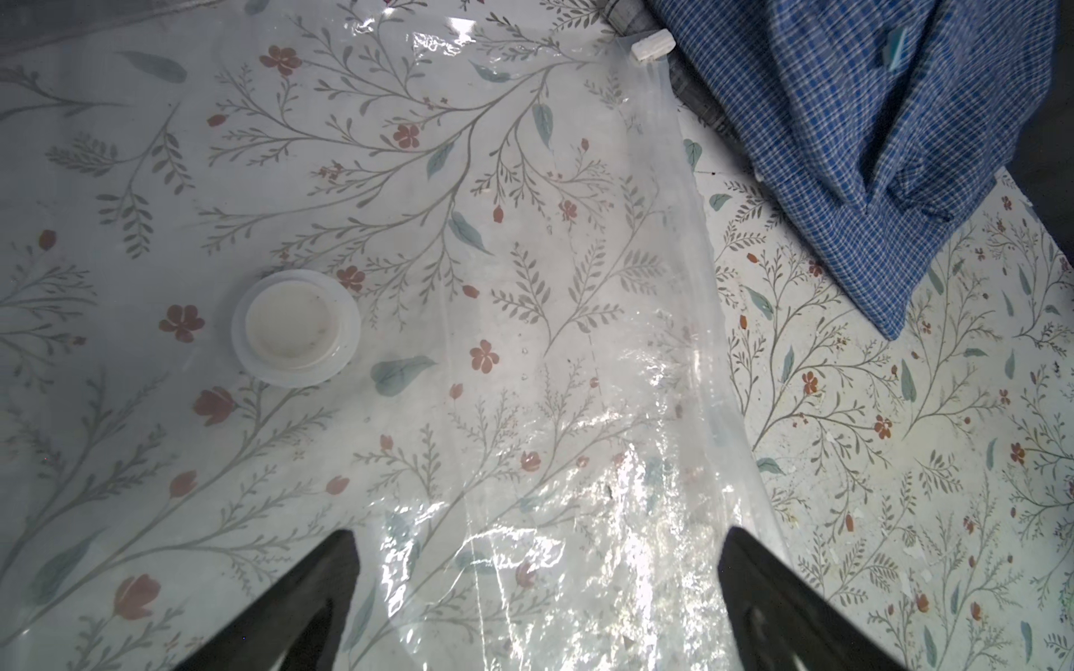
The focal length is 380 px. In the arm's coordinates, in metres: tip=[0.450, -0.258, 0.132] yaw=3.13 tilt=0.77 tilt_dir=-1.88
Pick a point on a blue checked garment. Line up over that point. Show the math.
Blue checked garment: pixel (878, 150)
Where the gripper would land: (479, 491)
Error right in the picture ≈ 0.275 m
Error up in the picture ≈ 0.215 m
Picture right, in the arm's axes = (cos(yaw), sin(yaw)) = (cos(3.13), sin(3.13)) = (-1.000, 0.012)
Picture up, in the arm's axes = (-sin(yaw), cos(yaw)) = (-0.012, -1.000)
Move = error right × picture right + error up × picture up = 0.275 × (-1.000, 0.012) + 0.215 × (-0.012, -1.000) = (-0.278, -0.212) m
Target = tip + move = (0.450, -0.258) + (-0.278, -0.212) = (0.172, -0.470) m
Distance to move = √((-0.278)² + (-0.212)²) = 0.350 m
Lined up before moving (within 0.02 m)? 0.350 ≥ 0.02, so no
